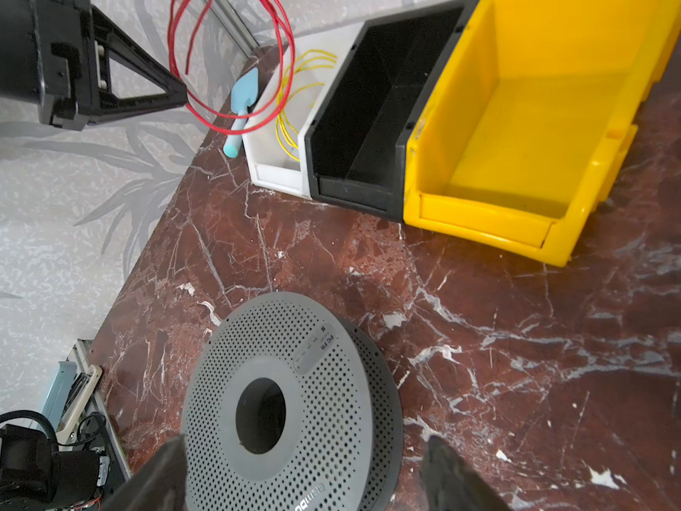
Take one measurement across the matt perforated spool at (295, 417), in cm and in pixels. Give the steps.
Actual size ≈ 20.5 cm
Edge pixels: (181, 417), (399, 417)
Size in pixels = 399 - 181 = 218 px
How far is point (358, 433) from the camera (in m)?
0.203
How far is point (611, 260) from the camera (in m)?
0.212
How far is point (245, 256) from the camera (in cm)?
44.3
